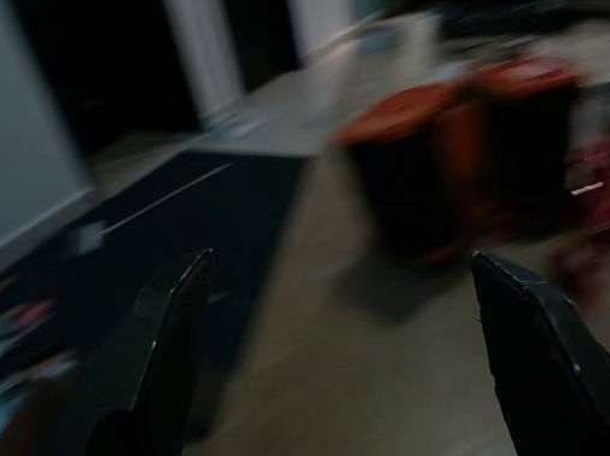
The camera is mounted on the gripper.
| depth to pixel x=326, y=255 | 33 cm. |
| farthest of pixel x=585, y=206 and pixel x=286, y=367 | Pixel x=585, y=206. |
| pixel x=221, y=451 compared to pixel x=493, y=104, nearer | Pixel x=221, y=451. |
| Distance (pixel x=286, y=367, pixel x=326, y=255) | 9 cm. |
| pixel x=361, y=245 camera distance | 33 cm. |
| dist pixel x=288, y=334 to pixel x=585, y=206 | 21 cm. |
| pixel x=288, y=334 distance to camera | 27 cm. |
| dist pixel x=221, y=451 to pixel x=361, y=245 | 16 cm. |
